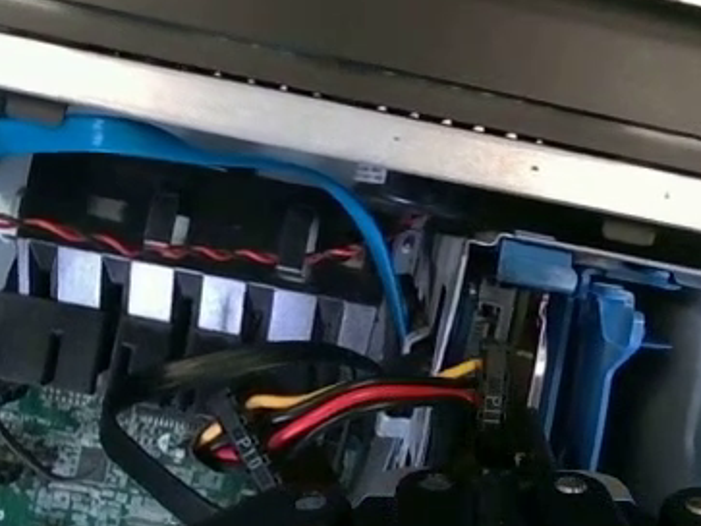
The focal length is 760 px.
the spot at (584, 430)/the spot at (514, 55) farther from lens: the spot at (584, 430)
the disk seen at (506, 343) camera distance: 173 mm
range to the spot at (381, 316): 223 mm
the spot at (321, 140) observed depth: 151 mm
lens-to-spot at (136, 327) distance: 232 mm
